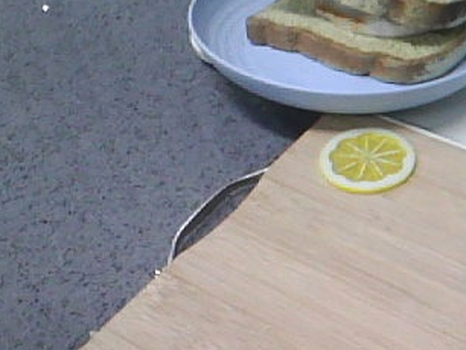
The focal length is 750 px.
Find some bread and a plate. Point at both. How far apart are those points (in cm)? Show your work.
Bread: at (288, 25), depth: about 52.3 cm
Plate: at (261, 78), depth: about 47.2 cm
Difference in the image plane: about 5.2 cm
Depth difference = 52.3 - 47.2 = 5.1 cm
Distance = sqrt(difference in the image plane^2 + depth difference^2) = sqrt(5.2^2 + 5.1^2) = 7.3 cm
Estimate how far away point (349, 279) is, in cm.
40.1
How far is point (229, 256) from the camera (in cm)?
41.5
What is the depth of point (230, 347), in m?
0.38
